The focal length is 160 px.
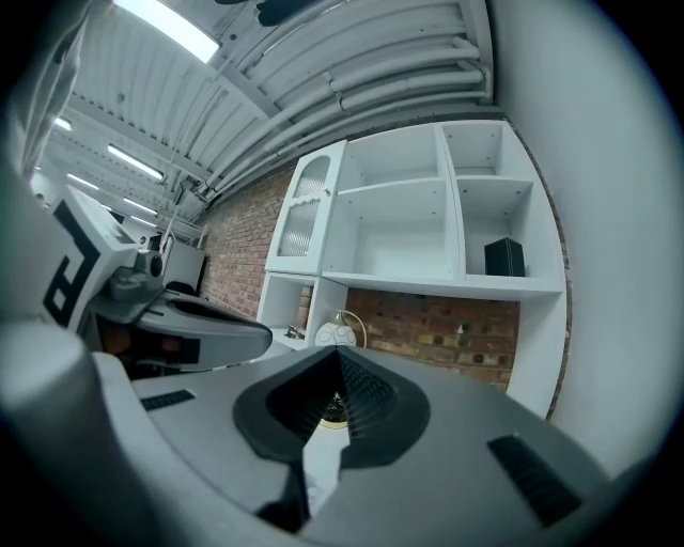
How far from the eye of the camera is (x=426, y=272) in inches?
22.94

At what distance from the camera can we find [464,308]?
1.743 feet

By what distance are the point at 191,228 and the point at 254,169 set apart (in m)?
1.87

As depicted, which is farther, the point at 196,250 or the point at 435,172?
the point at 196,250

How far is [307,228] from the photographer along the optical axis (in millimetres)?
607

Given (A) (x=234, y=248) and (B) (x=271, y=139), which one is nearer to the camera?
(B) (x=271, y=139)

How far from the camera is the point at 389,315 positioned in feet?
2.19

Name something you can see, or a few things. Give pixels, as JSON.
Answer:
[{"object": "dark box", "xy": [503, 258]}, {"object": "book", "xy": [317, 460]}]

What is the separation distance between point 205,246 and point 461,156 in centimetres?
326.6

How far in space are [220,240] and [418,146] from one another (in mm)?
2355

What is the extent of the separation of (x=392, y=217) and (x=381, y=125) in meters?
1.00

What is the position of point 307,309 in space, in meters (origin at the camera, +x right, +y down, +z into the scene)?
(-0.183, 0.225, 0.882)

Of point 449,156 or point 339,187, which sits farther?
point 339,187

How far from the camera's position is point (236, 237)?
161.8 cm

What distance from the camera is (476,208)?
1.533ft

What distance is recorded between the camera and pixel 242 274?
135.0 cm

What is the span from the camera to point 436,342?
549mm

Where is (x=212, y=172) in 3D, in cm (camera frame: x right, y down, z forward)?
(-230.9, -175.0, 221.3)
